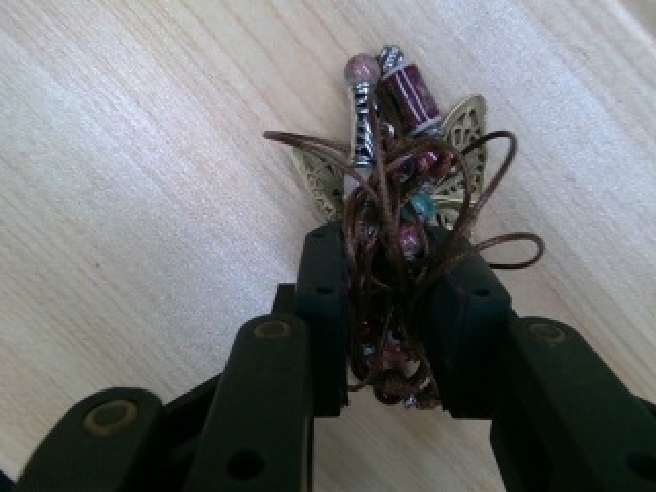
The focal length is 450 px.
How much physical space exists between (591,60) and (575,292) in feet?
0.187

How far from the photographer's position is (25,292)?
0.120 meters

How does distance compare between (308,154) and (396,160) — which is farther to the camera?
(308,154)

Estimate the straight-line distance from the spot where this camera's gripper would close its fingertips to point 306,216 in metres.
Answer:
0.023

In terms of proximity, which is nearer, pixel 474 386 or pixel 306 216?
pixel 474 386

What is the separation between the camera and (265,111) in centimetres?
10.9

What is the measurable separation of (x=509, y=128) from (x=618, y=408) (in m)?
0.073

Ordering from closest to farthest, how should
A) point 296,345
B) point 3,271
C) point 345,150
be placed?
point 296,345
point 345,150
point 3,271

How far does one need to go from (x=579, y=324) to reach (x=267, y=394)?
0.305ft

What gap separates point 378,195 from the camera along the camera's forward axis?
0.263 feet

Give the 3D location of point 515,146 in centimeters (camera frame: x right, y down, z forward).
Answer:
(4.6, -2.4, 10.7)

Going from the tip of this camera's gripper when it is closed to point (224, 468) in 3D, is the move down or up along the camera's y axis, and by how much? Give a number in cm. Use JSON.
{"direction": "down", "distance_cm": 1.7}

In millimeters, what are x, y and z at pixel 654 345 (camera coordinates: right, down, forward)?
(87, 26, 114)

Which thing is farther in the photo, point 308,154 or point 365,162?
point 308,154

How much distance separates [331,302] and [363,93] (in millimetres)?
39

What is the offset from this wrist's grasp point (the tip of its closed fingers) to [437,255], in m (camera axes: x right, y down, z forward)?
(0.007, -0.005, -0.031)

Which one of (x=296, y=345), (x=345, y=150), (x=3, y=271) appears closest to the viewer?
(x=296, y=345)

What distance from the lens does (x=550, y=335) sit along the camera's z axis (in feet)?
0.226

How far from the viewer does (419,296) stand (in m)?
0.082

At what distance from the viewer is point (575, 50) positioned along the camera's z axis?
103 mm

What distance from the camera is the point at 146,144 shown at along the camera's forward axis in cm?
11.2

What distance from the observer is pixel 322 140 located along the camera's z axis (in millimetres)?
105

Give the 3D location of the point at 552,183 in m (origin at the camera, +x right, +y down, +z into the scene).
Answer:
(0.056, -0.016, 0.108)

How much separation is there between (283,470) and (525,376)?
0.120 feet

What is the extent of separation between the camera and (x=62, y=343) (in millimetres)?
122

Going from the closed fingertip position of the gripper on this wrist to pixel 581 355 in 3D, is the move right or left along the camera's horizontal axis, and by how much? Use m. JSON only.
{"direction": "right", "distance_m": 0.024}
